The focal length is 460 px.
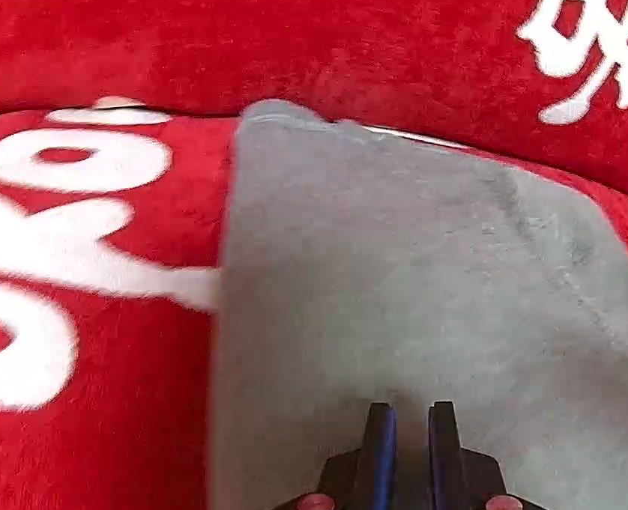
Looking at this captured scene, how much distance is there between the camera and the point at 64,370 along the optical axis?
0.575ft

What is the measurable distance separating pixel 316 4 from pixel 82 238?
0.580 ft

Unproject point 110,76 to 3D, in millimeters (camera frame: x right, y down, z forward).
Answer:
(-138, -117, 267)

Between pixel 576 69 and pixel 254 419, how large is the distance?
0.937 feet

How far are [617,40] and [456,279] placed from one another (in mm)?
224

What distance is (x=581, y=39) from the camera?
239 millimetres

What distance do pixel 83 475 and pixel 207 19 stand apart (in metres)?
0.23

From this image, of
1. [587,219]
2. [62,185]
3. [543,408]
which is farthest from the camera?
[62,185]

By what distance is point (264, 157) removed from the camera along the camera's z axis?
0.669 ft

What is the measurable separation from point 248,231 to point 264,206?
0.047 ft

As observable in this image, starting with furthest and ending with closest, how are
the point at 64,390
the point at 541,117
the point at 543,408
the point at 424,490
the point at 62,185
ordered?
1. the point at 541,117
2. the point at 62,185
3. the point at 64,390
4. the point at 543,408
5. the point at 424,490

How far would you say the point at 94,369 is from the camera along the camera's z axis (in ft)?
0.58

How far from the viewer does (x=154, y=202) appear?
24.8 centimetres

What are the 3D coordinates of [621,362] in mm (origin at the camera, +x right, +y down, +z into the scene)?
(122, 42, 151)

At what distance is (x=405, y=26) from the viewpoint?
0.798 feet

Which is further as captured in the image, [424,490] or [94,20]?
[94,20]

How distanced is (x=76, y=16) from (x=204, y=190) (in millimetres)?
141

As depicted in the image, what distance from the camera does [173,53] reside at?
0.26 m

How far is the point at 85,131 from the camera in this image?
287mm

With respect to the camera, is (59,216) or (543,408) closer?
(543,408)

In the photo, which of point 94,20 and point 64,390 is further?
point 94,20

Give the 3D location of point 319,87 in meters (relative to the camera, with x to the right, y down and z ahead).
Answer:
(0.000, -0.107, 0.283)

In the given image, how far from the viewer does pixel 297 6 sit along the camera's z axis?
0.23m
